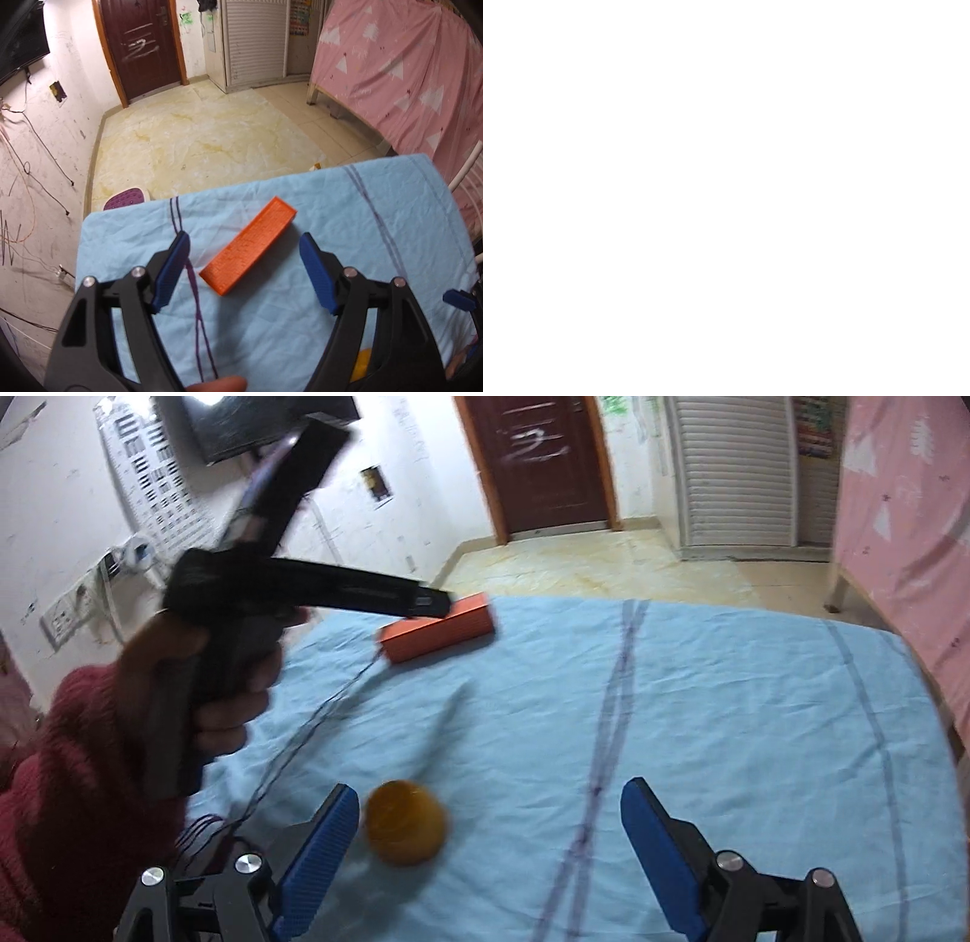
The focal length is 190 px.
(1) Is pixel (138, 162) nearer to the camera than the purple stool near (127, 197), or the other way round?
1: pixel (138, 162) 2: the purple stool near (127, 197)
Solution: 2
(2) Between pixel (361, 114) and the orange rectangular box near (251, 244), what's closest to the camera?
1: the orange rectangular box near (251, 244) 2: pixel (361, 114)
Solution: 1
(3) For the log: distance between the orange rectangular box near (251, 244) and the purple stool near (127, 197)?
1: 117.8cm 2: 176.4cm
Solution: 1
(4) How far from the camera would you say pixel (102, 122) is?
1: 57.3cm 2: 162.8cm 3: 81.1cm 4: 114.9cm
Solution: 2
(5) Tell me how far into the scene pixel (207, 319) sits, measured from the camera.
1: 12.0cm 2: 6.4cm
Solution: 1
